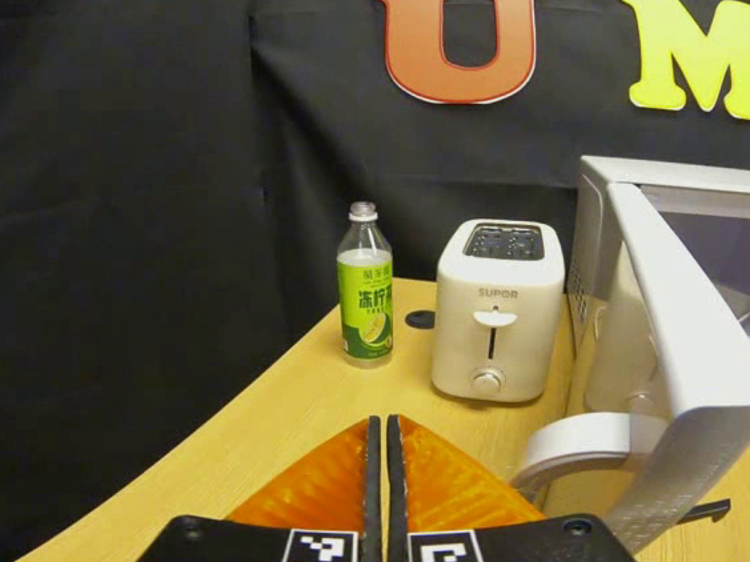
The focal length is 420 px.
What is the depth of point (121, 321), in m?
0.592
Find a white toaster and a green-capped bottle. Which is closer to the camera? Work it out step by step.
White toaster: at (502, 263), depth ≈ 38.2 cm
Green-capped bottle: at (361, 256), depth ≈ 44.1 cm
Compare the depths: 38.2 < 44.1
Closer to the camera: white toaster
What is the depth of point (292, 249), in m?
0.824
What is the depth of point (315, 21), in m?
0.702
